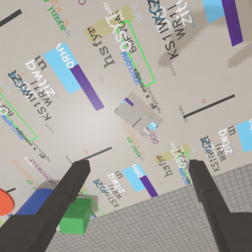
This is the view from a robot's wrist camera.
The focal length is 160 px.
Question: Depth of the block at x=77, y=217 from the viewer? Say it as you would aloud.
Answer: fifteen inches

Question: What's the camera depth reading for the surface at x=225, y=21? Say it as you would aloud.
Answer: nine inches

Question: The surface at x=83, y=105 or the surface at x=188, y=88: which one is farther away from the camera?
Answer: the surface at x=83, y=105

Question: How do the surface at x=231, y=157 and the surface at x=200, y=72 compare, which is closer to the camera?
Answer: the surface at x=200, y=72

Question: How far into the scene is the card at x=138, y=115, counting from the camera? Say it as you would aloud.
Answer: twelve inches

